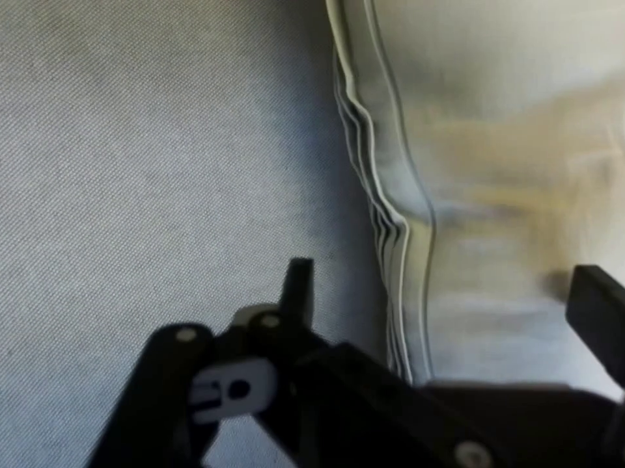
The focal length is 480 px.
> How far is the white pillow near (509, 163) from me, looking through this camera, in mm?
179 millimetres.
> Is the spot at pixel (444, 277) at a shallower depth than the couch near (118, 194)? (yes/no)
Yes.
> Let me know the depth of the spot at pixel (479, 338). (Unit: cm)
19.2 centimetres.
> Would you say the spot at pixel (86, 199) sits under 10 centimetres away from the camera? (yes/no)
No.
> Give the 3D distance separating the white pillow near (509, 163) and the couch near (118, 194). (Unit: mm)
172 millimetres.
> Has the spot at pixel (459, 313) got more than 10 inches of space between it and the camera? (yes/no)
No.
